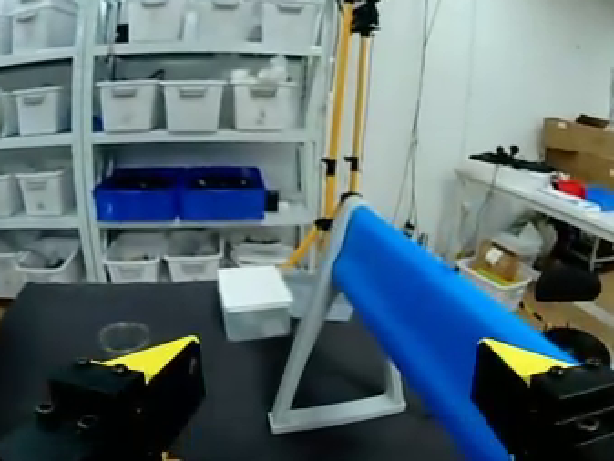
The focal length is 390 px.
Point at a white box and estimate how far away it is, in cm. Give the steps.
Position in the image: (254, 294)
Edge pixels: (223, 305), (291, 301)
Size in the image = sqrt((291 - 223)**2 + (305 - 301)**2) = 68 px
Real size ~ 10.0 cm
Depth = focal length * real size / size in the image = 390 * 10.0 / 68 = 57.4 cm
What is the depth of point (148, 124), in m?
1.57
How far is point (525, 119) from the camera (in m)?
2.93
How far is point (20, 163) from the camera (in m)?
1.75
